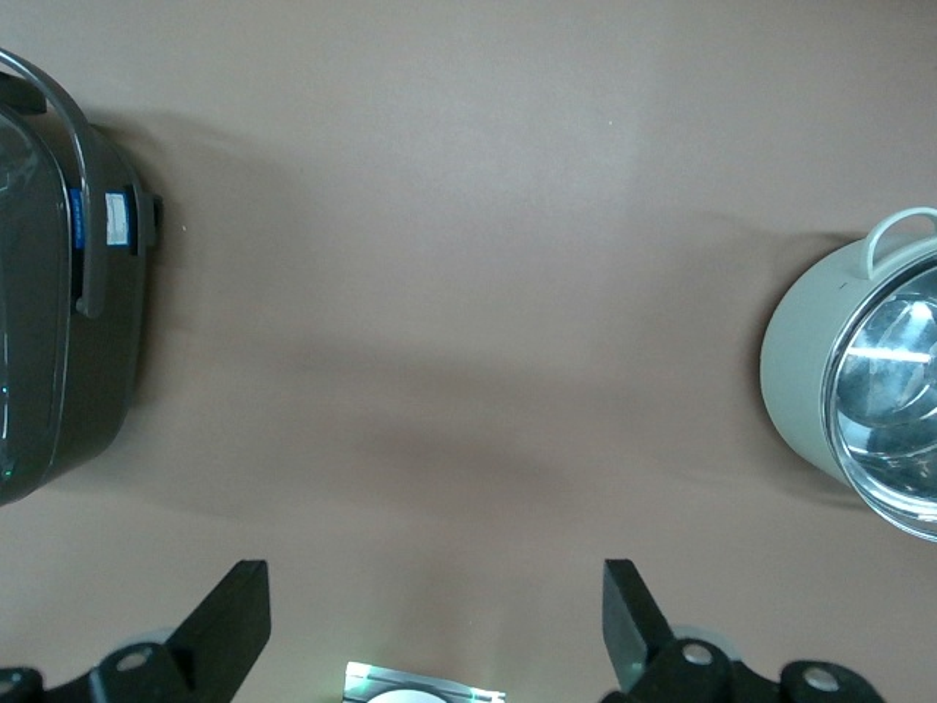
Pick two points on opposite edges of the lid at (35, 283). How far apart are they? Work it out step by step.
Physical size ≈ 26.4 cm
Opposite edges: (35, 136), (35, 470)
Size in pixels = 470 − 136 = 334 px
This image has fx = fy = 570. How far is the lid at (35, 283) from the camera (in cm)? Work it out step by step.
Distance from the camera = focal length × physical size / size in pixels = 570 × 26.4 / 334 = 45.1 cm
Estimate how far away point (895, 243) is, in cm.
48.2
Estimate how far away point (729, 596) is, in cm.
64.5
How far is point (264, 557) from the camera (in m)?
0.656
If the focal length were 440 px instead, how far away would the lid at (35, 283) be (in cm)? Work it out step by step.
Distance from the camera = focal length × physical size / size in pixels = 440 × 26.4 / 334 = 34.8 cm
